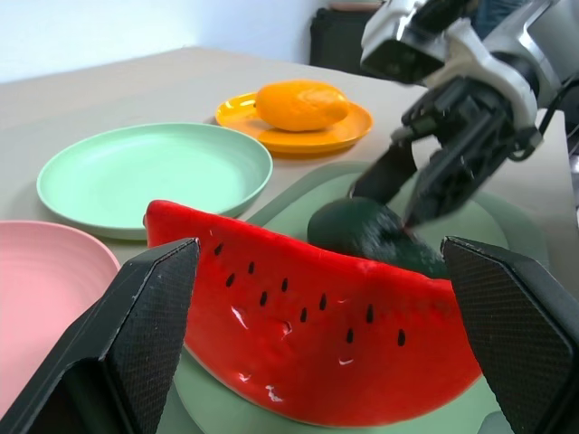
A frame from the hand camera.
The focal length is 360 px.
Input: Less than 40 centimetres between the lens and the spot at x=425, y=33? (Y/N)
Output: Y
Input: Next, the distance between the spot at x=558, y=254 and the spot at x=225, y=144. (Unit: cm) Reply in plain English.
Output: It's about 31.0 centimetres.
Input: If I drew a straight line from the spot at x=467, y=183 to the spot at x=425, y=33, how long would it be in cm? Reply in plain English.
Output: I get 9.1 centimetres.
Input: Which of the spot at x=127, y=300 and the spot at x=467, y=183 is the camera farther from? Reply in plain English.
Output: The spot at x=467, y=183 sits farther back.
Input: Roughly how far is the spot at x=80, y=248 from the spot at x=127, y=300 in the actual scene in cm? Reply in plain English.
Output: Around 19.0 centimetres.
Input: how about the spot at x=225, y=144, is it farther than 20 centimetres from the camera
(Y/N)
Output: Y
